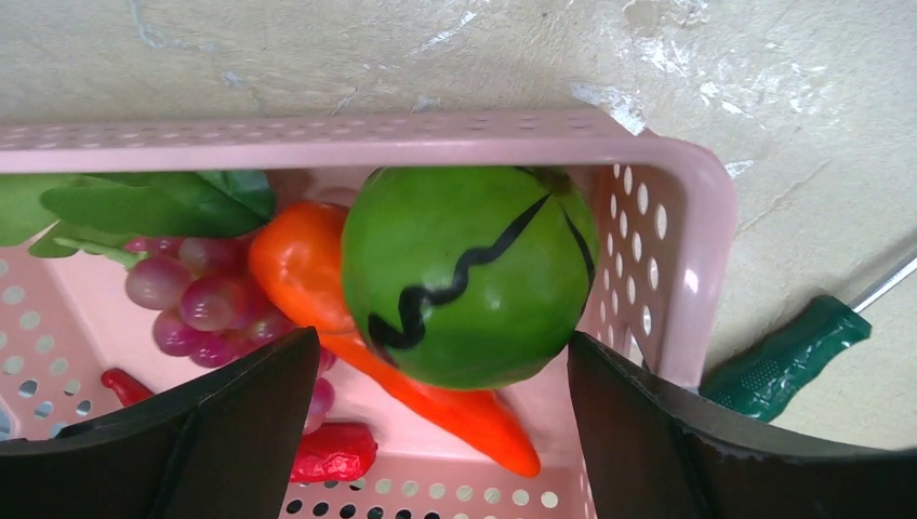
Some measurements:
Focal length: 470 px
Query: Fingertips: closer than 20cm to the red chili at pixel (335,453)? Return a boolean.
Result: true
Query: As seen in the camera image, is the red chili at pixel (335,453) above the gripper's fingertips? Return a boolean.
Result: false
